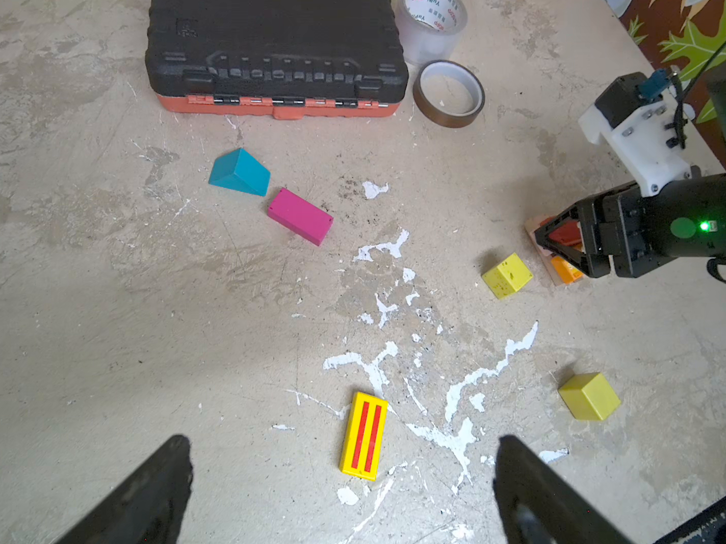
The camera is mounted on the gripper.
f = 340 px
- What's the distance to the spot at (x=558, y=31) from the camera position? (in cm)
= 55.9
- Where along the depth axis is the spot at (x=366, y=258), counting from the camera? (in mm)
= 351
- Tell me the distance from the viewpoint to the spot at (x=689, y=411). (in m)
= 0.382
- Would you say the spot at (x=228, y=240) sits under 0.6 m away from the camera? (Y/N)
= Y
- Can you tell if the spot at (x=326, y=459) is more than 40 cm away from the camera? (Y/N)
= N
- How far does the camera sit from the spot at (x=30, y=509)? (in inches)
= 9.1
